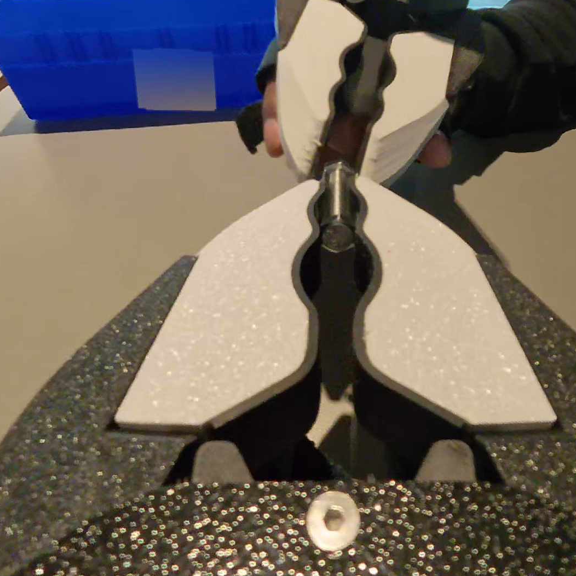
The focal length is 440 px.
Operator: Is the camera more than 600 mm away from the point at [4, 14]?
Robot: nope
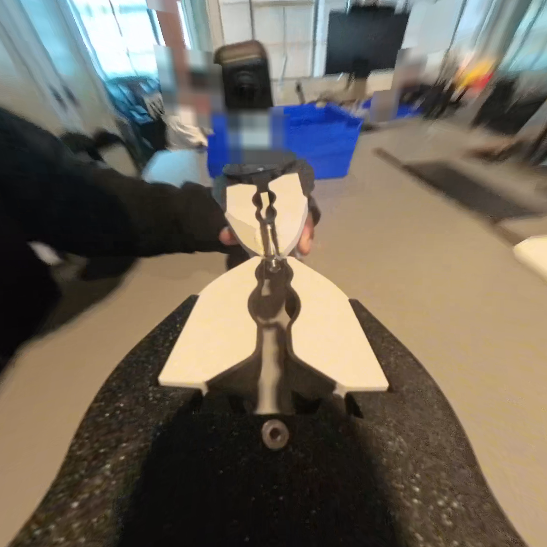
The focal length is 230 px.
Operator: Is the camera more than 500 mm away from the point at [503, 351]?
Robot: nope
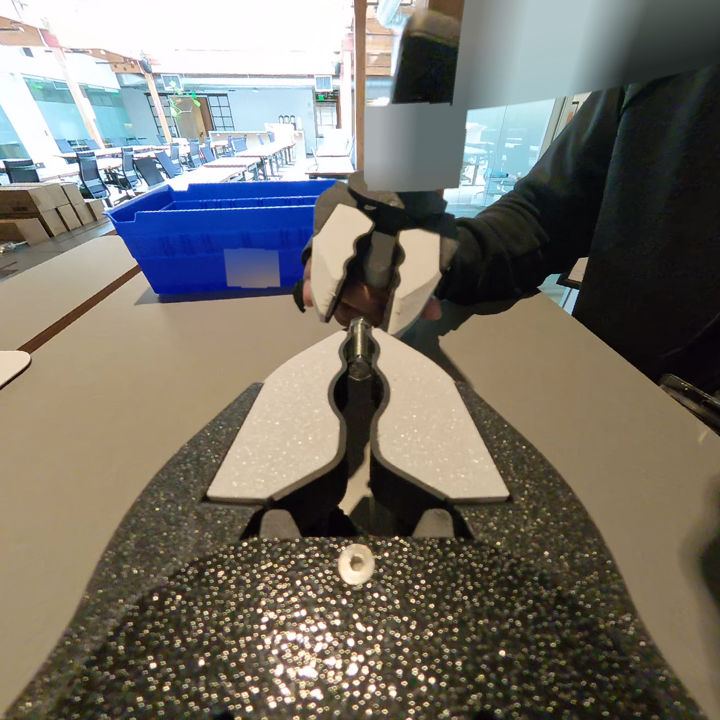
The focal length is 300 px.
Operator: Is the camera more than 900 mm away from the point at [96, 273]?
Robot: nope
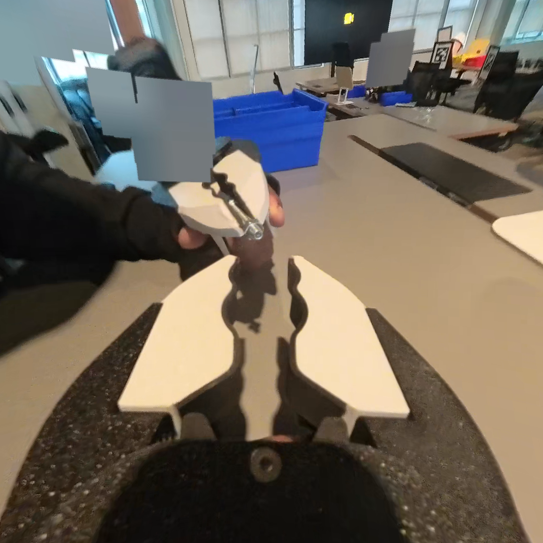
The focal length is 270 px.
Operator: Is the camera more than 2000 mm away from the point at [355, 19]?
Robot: yep
